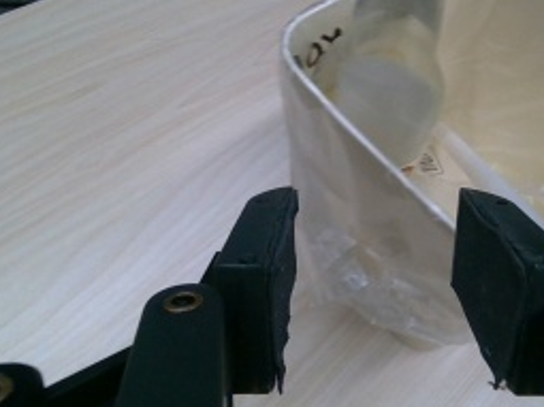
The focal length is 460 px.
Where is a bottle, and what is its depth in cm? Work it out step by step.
Pixel: (382, 82)
Edge pixels: (333, 52), (435, 58)
Apparent size = √((435 - 333)² + (58 - 52)²) = 102 px
Real size ≈ 5.2 cm
Distance from the camera = focal length · real size / apparent size = 460 · 5.2 / 102 = 23.5 cm
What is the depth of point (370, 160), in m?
0.17
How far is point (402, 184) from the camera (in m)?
0.17
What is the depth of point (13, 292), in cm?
27.4
